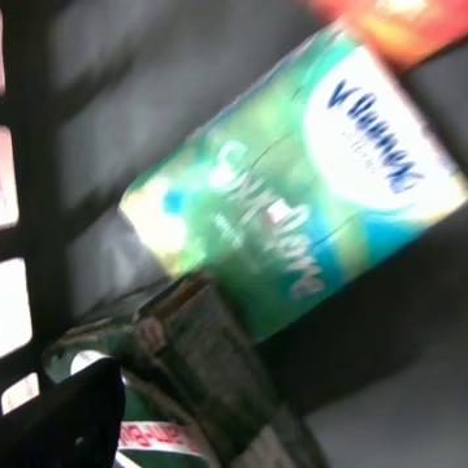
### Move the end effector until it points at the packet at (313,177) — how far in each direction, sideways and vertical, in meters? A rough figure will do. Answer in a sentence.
0.01 metres right and 0.04 metres up should do it.

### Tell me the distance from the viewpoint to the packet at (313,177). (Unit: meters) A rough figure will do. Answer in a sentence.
I'd say 0.10 metres.

